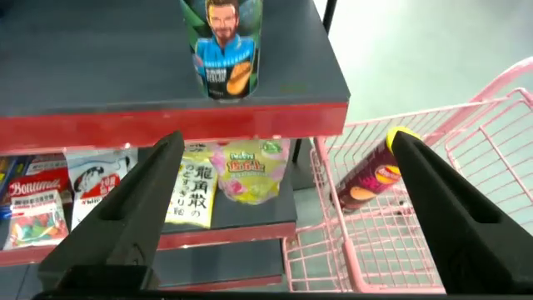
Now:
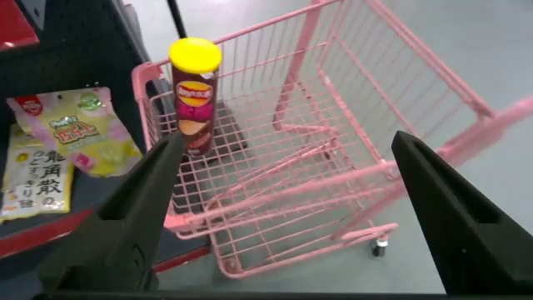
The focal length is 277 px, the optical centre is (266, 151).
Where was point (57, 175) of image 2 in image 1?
[205, 191]
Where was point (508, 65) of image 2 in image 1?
out of view
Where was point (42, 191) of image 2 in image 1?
[192, 203]
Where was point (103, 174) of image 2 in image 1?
[242, 200]
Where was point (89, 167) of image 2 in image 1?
[237, 193]
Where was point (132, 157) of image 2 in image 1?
[273, 193]
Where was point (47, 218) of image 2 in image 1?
[192, 229]
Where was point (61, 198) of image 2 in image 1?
[205, 214]
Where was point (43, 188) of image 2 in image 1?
[193, 201]
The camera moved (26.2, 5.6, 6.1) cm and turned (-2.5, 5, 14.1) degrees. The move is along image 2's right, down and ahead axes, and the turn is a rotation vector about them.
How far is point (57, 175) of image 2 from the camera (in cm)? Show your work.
Match in image 1: (205, 191)
Lens distortion: small
With the camera's turn undone = (205, 191) rotated by (2.5, -5, -14.1) degrees = (190, 196)
Disparity in x = 190 − 57 = 133 px
Pixels from centre = 190 − 266 = -76 px
Depth = (focal length × move right − pixels from centre × move ahead) ÷ disparity = (277 × 26.2 − (-76) × 6.1) ÷ 133 = (7257.4 − (-463.6)) ÷ 133 = 7721 ÷ 133 = 58.1 cm
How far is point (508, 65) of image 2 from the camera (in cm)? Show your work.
Match in image 1: out of view, so can't triangulate
Depth ≈ 157.6 cm
